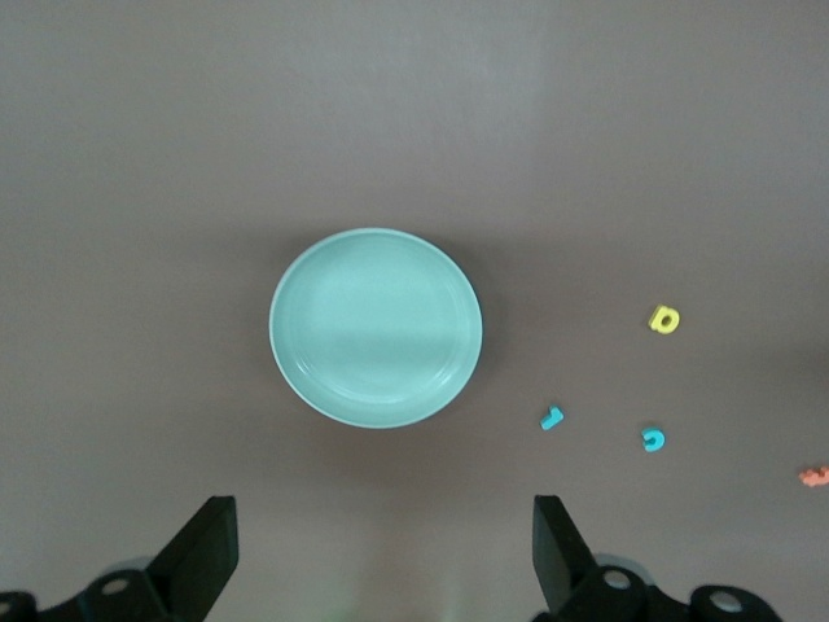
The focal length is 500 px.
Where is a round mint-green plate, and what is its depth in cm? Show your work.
Position in the image: (378, 329)
Endpoints: (270, 328), (481, 328)
Span in pixels = 481 - 270 = 211 px
Physical span ≈ 19.6 cm
Distance from the camera = focal length * physical span / span in pixels = 500 * 19.6 / 211 = 46.4 cm
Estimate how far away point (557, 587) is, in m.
0.125
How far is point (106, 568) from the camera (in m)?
0.589
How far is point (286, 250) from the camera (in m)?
0.468
